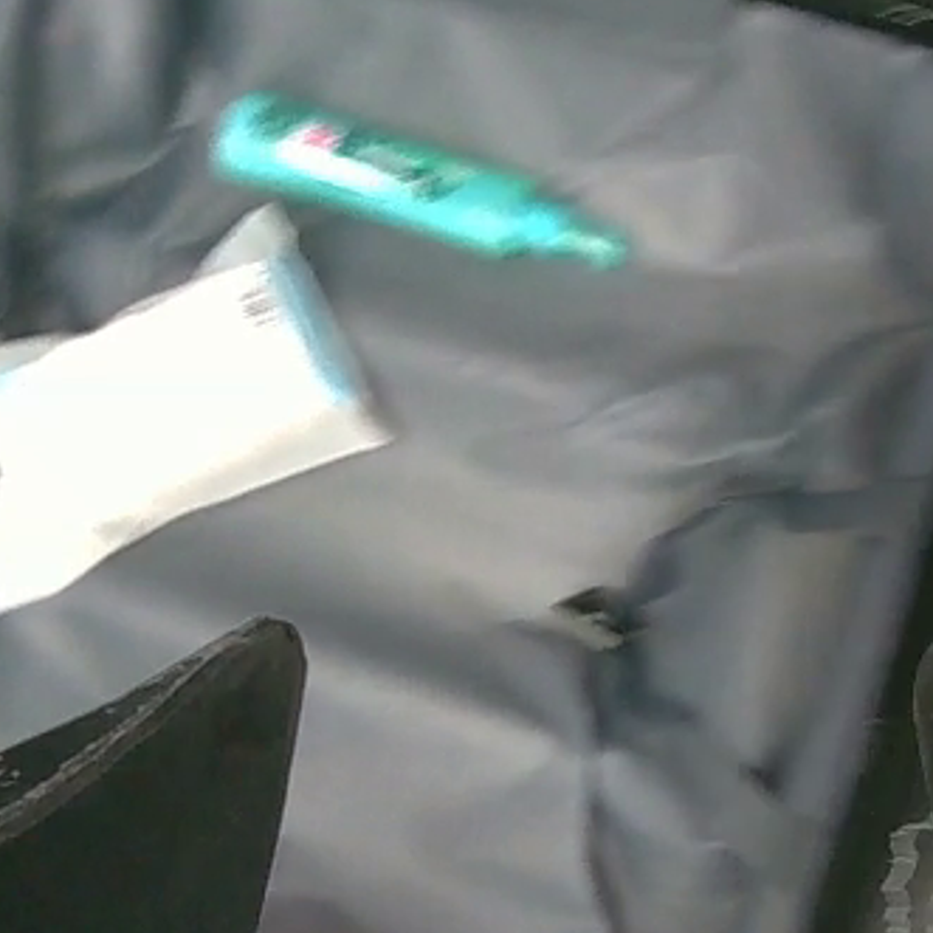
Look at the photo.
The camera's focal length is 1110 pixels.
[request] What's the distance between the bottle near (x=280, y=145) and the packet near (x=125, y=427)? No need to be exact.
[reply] ~5 inches.
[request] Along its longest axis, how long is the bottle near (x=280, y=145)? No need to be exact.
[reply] ~7 inches.
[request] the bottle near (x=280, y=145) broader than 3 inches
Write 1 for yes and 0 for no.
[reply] 0
